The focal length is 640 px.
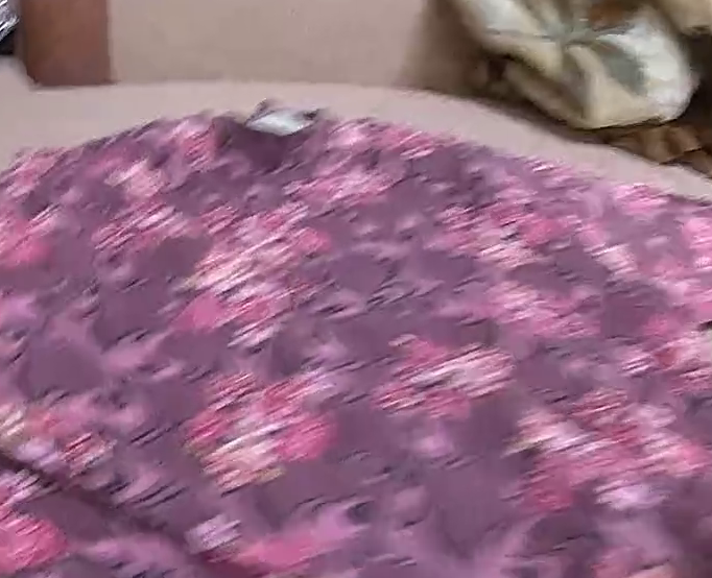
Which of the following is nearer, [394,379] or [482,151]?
[394,379]

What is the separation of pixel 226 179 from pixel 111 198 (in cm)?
7.0

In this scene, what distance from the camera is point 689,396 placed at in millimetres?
285

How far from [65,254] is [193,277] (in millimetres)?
67

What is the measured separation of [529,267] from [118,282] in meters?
0.223

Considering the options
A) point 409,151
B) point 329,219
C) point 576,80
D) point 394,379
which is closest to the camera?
point 394,379

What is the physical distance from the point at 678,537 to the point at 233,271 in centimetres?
23.3

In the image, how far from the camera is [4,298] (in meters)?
0.259

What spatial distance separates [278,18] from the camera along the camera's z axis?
575 millimetres

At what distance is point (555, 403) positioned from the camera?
0.270 m

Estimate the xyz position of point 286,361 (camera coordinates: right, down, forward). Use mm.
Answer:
(-29, 30, 264)

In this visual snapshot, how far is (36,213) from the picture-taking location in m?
0.314

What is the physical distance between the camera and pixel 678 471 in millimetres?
242

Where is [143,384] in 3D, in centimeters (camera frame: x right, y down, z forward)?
(-8.4, 3.6, 24.0)

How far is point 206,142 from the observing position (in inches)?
15.33

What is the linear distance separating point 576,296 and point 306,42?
384 mm

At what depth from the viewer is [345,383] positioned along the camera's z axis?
25.9cm

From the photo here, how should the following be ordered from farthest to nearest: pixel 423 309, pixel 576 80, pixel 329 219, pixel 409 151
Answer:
1. pixel 576 80
2. pixel 409 151
3. pixel 329 219
4. pixel 423 309

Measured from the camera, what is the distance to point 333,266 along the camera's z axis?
1.076ft

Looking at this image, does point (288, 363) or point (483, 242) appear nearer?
point (288, 363)

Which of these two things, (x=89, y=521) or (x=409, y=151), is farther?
(x=409, y=151)

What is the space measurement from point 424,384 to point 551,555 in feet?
0.301

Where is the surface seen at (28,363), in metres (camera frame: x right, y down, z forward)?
(-0.133, 0.026, 0.235)
